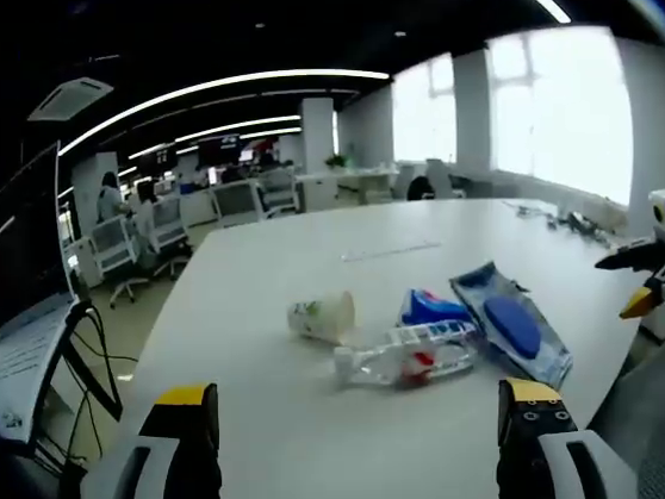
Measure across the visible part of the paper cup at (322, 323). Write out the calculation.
True size ≈ 5.8 cm
Edge pixels: (317, 299), (327, 340)
Apparent size = √((327 - 317)² + (340 - 299)²) = 42 px
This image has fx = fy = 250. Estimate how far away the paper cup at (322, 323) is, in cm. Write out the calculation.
Distance from the camera = focal length · true size / apparent size = 250 · 5.8 / 42 = 34.5 cm
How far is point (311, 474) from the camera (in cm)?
18.3
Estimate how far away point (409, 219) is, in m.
0.937
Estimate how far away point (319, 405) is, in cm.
25.9
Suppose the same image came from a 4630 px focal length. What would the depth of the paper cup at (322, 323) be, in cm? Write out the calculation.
Distance from the camera = focal length · true size / apparent size = 4630 · 5.8 / 42 = 639.4 cm
